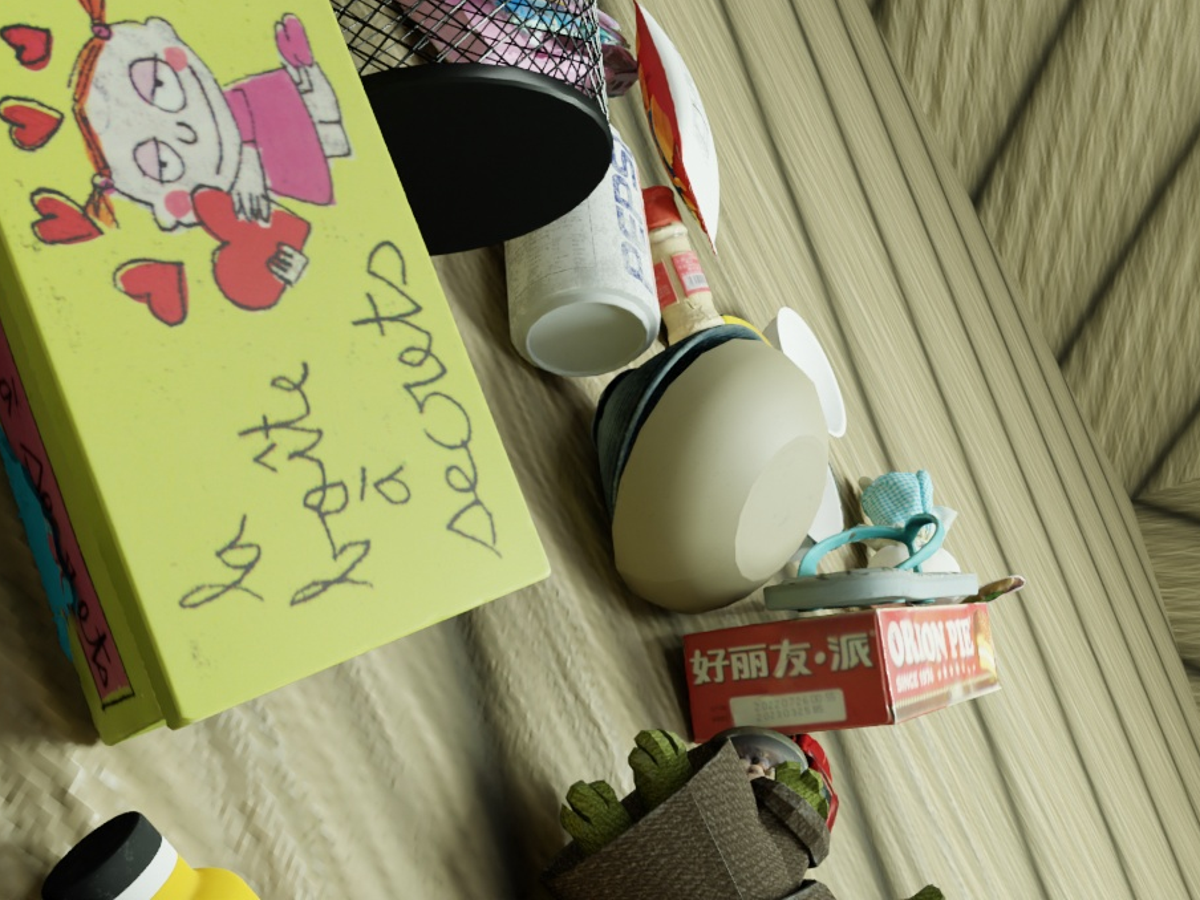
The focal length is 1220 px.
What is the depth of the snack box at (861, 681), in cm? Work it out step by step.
Edge pixels: (686, 689), (994, 649)
True size ≈ 18.3 cm
Apparent size = √((994 - 686)² + (689 - 649)²) = 311 px
Depth = focal length × true size / apparent size = 1220 × 18.3 / 311 = 71.8 cm
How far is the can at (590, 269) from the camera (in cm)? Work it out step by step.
Edge pixels: (614, 131), (647, 351)
True size ≈ 12.1 cm
Apparent size = √((647 - 614)² + (351 - 131)²) = 222 px
Depth = focal length × true size / apparent size = 1220 × 12.1 / 222 = 66.5 cm
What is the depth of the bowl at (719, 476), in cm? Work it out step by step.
Edge pixels: (721, 343), (719, 609)
True size ≈ 14.0 cm
Apparent size = √((721 - 719)² + (609 - 343)²) = 266 px
Depth = focal length × true size / apparent size = 1220 × 14.0 / 266 = 64.2 cm
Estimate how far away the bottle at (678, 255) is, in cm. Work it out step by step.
Edge pixels: (643, 190), (695, 332)
True size ≈ 10.3 cm
Apparent size = √((695 - 643)² + (332 - 190)²) = 151 px
Depth = focal length × true size / apparent size = 1220 × 10.3 / 151 = 83.2 cm
